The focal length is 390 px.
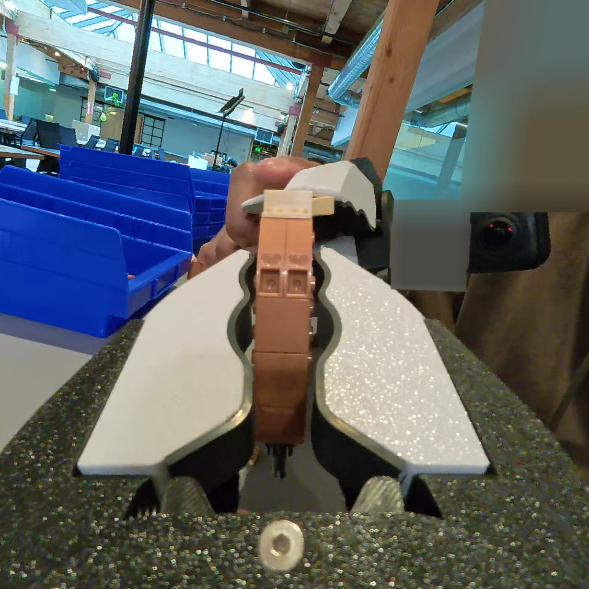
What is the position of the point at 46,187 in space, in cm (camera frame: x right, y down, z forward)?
(-32.3, -14.0, 48.9)

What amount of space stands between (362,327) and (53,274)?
311mm

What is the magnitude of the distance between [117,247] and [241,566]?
0.970 ft

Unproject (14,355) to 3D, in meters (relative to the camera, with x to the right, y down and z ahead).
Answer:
(-0.208, 0.044, 0.282)

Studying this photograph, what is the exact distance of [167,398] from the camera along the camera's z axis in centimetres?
7.4

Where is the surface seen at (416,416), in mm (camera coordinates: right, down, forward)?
(22, 22, 72)

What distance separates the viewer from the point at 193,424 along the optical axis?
7.0cm

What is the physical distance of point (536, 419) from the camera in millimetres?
73

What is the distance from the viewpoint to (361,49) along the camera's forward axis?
170.41 inches

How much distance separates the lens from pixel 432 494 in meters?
0.061

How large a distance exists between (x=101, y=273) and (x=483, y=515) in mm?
319

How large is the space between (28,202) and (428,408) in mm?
579

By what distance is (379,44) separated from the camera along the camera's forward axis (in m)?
1.685

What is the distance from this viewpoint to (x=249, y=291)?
12.0cm

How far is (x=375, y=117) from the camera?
1706mm

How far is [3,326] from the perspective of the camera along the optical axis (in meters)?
0.315
